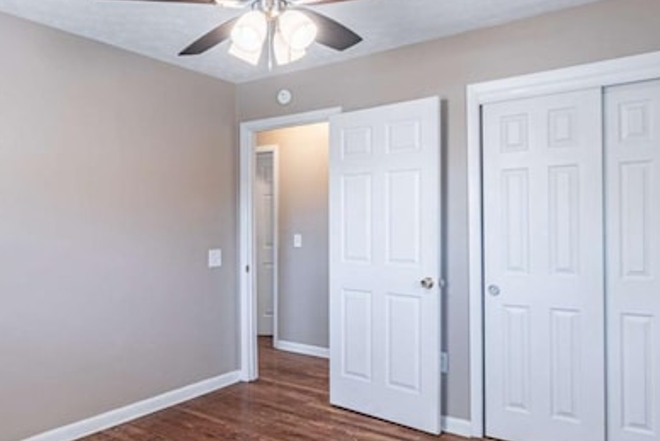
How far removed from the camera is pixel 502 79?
3334 mm

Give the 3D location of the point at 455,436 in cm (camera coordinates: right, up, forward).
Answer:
(76, -133, 334)

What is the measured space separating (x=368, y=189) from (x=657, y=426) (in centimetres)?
205

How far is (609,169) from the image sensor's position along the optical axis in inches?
122

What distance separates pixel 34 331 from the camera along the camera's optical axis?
113 inches

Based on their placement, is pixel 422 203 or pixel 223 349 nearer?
pixel 422 203

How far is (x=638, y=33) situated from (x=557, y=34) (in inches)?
14.7

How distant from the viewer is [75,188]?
313 cm

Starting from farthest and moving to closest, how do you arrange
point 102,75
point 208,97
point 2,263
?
point 208,97 → point 102,75 → point 2,263

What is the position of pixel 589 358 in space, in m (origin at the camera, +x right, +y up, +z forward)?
(1.39, -0.76, 3.08)

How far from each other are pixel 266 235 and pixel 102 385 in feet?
10.0

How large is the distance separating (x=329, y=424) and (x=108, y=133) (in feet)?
7.71

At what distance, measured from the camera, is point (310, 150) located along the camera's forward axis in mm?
5562

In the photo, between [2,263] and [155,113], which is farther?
[155,113]

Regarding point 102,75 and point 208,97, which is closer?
point 102,75

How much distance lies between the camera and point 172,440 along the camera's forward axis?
121 inches

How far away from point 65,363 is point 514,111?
9.88 feet

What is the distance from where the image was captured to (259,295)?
20.0ft

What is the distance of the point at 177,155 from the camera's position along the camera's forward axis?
3.87 metres

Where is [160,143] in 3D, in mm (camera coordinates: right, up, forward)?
(-1190, 531, 3732)

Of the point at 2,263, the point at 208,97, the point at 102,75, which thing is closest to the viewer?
the point at 2,263

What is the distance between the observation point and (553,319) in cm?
318

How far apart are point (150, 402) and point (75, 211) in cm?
141
